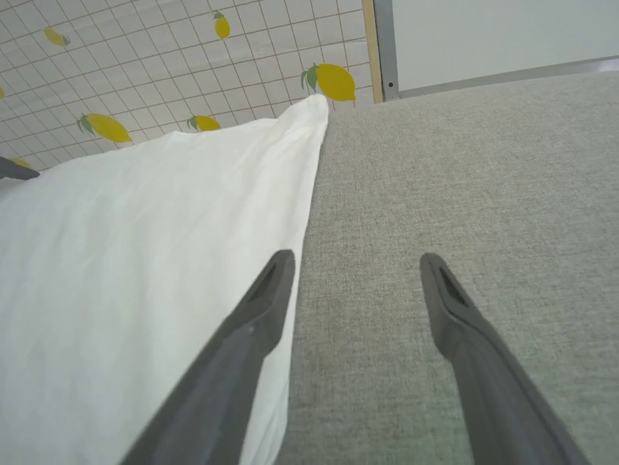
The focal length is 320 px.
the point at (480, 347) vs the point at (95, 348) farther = The point at (95, 348)
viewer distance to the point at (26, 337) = 15.7 centimetres
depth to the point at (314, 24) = 63.9 centimetres
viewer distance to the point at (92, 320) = 15.4 centimetres
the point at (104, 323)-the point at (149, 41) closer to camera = The point at (104, 323)
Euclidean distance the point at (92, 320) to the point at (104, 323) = 0.9 centimetres
